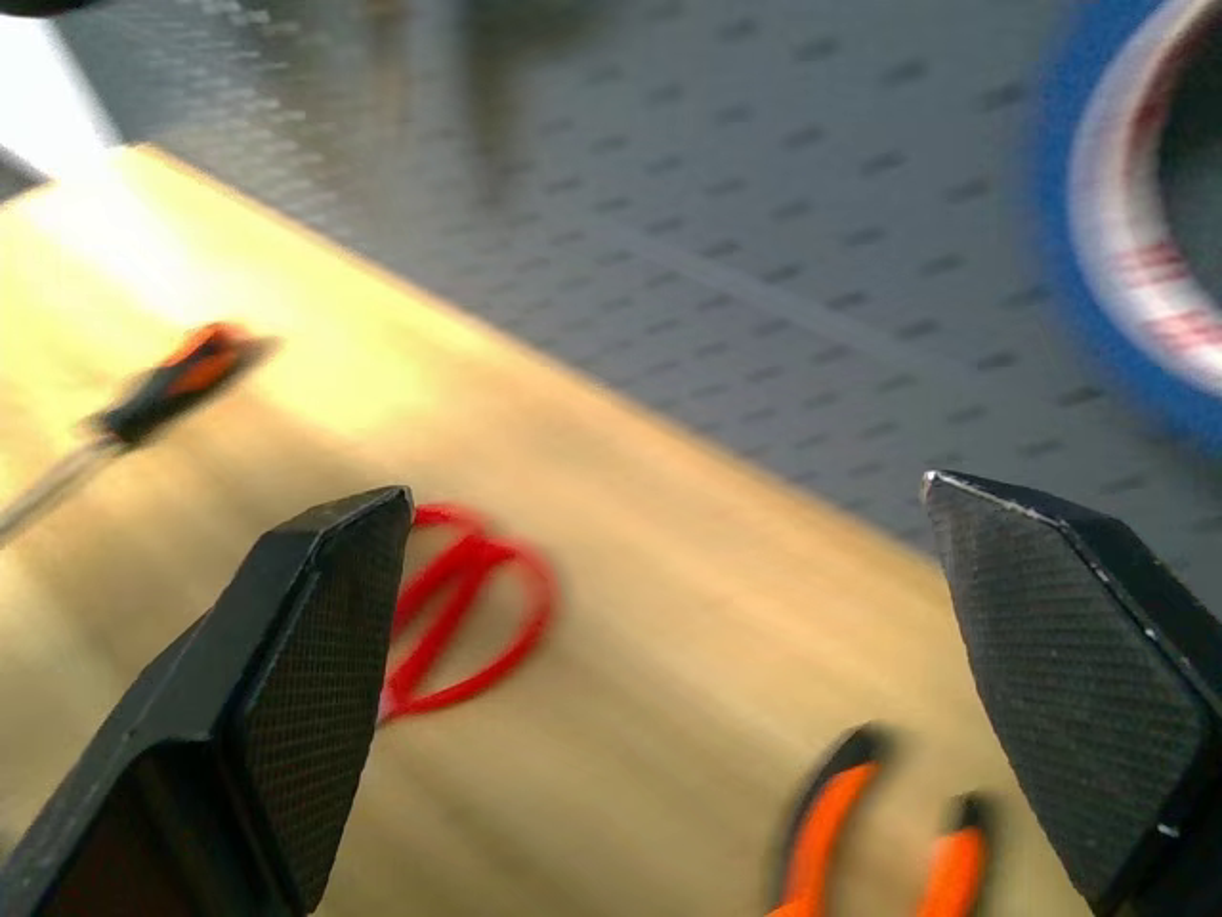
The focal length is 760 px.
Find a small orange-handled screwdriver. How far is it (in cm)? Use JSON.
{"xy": [218, 348], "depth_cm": 39.9}
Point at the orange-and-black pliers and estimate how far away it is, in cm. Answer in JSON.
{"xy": [829, 801], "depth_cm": 24.8}
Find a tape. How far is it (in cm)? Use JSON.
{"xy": [1131, 291], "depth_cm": 17.1}
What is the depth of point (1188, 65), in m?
0.151
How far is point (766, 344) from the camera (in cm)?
29.4
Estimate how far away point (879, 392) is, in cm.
27.4
